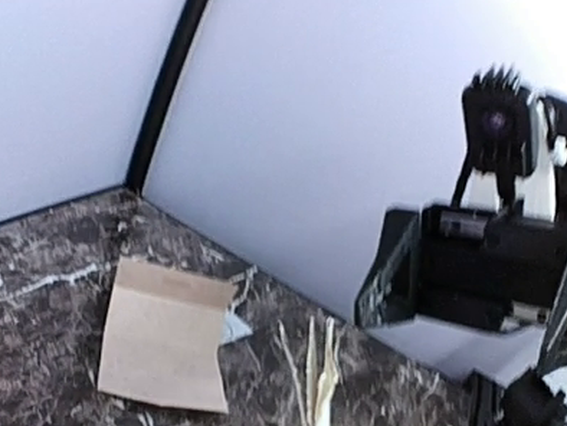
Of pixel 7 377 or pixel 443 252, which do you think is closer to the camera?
pixel 443 252

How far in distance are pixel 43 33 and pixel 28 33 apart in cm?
2.8

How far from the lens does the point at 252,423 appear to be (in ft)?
1.65

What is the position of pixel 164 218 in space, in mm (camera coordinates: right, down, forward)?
(-205, 7, 838)

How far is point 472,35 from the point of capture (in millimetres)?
672

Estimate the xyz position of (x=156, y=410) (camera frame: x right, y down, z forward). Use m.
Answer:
(-0.132, 0.199, 0.465)

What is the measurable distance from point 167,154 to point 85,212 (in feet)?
0.75

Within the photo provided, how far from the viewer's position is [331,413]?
1.833 feet

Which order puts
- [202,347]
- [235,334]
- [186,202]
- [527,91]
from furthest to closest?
[186,202] → [235,334] → [202,347] → [527,91]

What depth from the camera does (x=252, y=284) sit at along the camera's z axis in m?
0.76

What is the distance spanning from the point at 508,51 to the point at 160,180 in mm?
663

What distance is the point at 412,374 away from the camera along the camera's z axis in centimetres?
70.1

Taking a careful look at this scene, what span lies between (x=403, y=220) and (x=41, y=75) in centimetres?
56.7

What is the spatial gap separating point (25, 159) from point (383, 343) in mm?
620

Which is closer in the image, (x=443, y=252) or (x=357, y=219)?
(x=443, y=252)

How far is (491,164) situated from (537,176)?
39 mm

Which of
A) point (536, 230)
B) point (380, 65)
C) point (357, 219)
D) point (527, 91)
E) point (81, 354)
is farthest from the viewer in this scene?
point (357, 219)

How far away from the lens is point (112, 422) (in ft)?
1.41

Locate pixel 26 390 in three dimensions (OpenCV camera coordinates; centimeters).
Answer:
(-25.3, 16.7, 41.5)

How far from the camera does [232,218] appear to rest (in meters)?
0.90

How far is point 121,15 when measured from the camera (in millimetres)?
698

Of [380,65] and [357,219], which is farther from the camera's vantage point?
[357,219]

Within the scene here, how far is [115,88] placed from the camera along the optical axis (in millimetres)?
775
